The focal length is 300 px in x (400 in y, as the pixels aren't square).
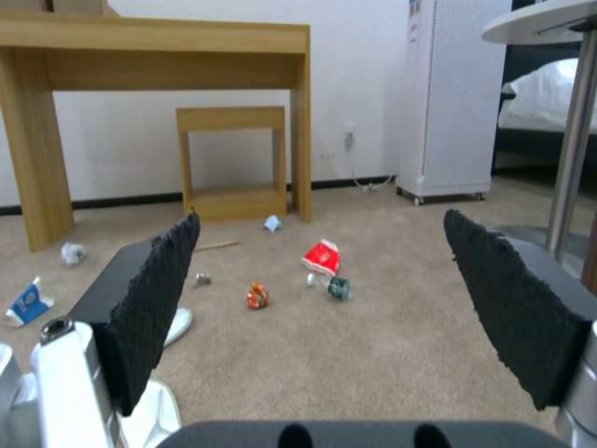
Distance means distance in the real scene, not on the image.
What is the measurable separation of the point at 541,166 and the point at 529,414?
2.908m

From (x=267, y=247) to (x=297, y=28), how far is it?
33.09 inches

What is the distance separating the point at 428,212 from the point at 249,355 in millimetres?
1435

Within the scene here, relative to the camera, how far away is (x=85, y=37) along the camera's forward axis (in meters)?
1.290

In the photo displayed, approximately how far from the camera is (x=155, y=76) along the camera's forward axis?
5.483ft

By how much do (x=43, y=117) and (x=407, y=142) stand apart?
6.869 feet

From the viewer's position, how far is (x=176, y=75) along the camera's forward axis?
5.564ft

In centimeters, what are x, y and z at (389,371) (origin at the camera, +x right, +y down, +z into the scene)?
(23.0, 28.1, 76.0)

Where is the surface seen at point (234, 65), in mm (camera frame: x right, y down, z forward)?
(-387, -708, 1758)

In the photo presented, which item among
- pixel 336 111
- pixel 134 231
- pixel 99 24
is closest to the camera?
pixel 99 24

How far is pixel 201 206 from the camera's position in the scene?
1.697 meters

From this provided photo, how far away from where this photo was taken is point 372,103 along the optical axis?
2.330m

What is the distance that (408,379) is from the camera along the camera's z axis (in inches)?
29.01

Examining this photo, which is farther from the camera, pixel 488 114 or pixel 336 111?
pixel 336 111

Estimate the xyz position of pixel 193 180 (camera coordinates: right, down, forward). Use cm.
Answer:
(-74.7, -23.2, 210.0)

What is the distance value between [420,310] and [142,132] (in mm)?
1880

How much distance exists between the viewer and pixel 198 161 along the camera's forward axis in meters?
2.085

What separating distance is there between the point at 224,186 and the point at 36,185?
964 mm

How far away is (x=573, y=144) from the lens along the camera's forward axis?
1.158 meters

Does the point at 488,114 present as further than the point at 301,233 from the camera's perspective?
Yes

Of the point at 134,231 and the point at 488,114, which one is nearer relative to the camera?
the point at 134,231

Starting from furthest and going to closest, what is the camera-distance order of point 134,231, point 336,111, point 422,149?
point 336,111 → point 422,149 → point 134,231

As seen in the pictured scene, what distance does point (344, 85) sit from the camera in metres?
2.250
